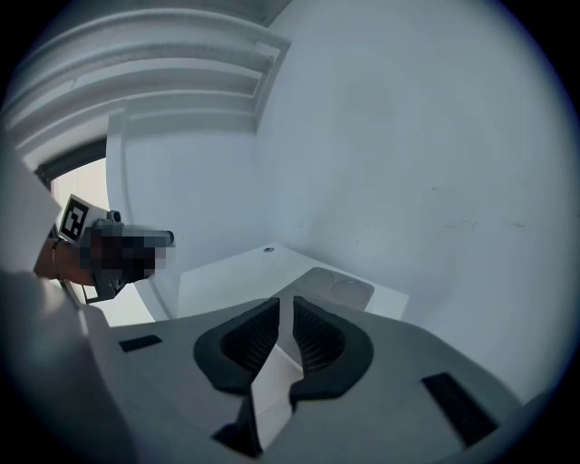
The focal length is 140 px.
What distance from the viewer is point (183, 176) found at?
702 millimetres

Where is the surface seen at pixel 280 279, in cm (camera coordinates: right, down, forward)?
(-3.7, 20.1, 53.0)

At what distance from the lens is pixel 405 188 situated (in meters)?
0.342

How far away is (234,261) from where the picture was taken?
0.731m

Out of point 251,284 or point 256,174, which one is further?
point 256,174

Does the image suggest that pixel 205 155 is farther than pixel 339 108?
Yes

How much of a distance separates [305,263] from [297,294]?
0.316 meters

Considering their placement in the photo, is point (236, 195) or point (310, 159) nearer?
point (310, 159)

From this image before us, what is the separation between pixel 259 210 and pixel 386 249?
880 mm

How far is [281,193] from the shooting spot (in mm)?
843

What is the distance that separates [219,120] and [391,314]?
134.6cm

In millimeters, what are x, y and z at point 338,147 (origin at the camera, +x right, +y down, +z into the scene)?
(193, -326, 479)

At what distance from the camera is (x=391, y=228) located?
408 millimetres

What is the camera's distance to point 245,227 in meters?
1.001

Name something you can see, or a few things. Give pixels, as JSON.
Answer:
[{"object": "box", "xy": [273, 390]}]

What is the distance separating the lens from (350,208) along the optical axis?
0.517 metres

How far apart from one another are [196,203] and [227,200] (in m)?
0.206

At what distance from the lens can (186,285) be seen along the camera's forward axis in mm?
509
